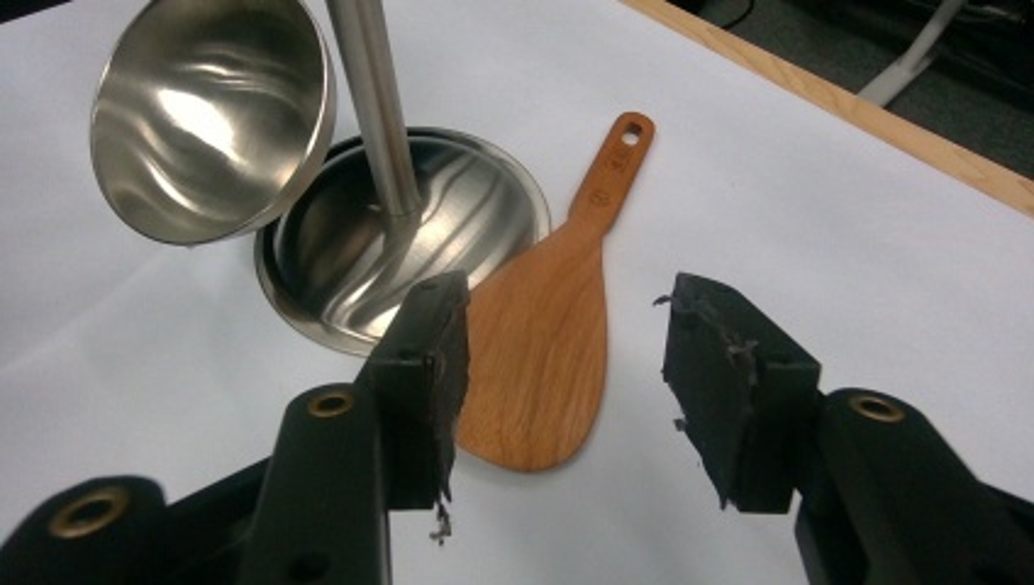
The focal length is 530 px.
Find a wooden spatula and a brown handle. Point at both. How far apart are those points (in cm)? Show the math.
Wooden spatula: at (537, 310), depth ≈ 24.1 cm
Brown handle: at (608, 179), depth ≈ 28.5 cm
Difference across the image ≈ 8.0 cm
Depth difference = 28.5 − 24.1 = 4.4 cm
Total distance = √(difference across the image² + depth difference²) = √(8.0² + 4.4²) = 9.1 cm
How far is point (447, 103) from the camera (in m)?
0.329
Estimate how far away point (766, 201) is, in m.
0.292
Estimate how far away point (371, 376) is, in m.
0.075
